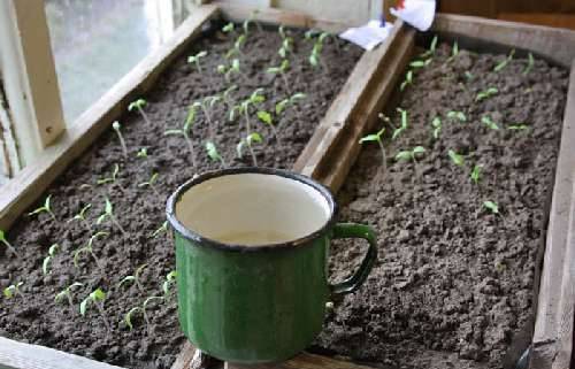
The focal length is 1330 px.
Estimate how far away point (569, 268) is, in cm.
81.1
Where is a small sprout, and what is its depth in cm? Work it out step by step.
Location: (186, 132)
Opposite edges: (190, 106), (194, 170)
Size in the image = √((194 - 190)² + (170 - 106)²) = 64 px
Actual size ≈ 4.8 cm
Depth = focal length × actual size / size in the image = 1330 × 4.8 / 64 = 99.8 cm
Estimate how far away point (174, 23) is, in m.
1.21
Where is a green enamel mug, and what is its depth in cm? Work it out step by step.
Location: (257, 262)
Opposite edges: (250, 363), (263, 168)
Size in the image = √((263 - 250)² + (363 - 168)²) = 195 px
Actual size ≈ 10.5 cm
Depth = focal length × actual size / size in the image = 1330 × 10.5 / 195 = 71.6 cm
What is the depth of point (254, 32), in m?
1.19
